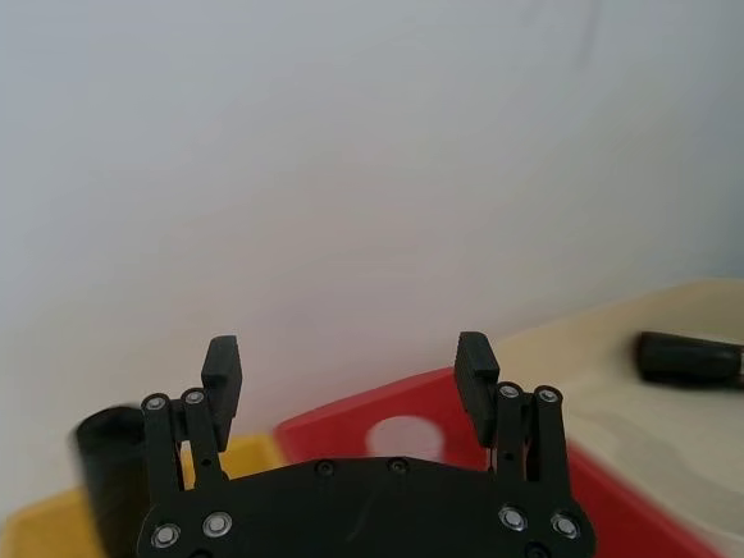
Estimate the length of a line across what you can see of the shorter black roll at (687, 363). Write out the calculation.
Actual size: about 5.8 cm
Edges: (684, 388), (691, 338)
Size in pixels = sqrt((691 - 684)^2 + (388 - 338)^2) = 50 px
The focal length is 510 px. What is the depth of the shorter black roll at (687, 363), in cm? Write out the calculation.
Distance from the camera = focal length * actual size / size in pixels = 510 * 5.8 / 50 = 59.2 cm
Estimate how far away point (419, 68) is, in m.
0.403
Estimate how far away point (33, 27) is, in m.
0.288
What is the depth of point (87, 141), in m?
0.325
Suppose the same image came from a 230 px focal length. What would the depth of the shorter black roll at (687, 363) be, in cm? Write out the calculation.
Distance from the camera = focal length * actual size / size in pixels = 230 * 5.8 / 50 = 26.7 cm
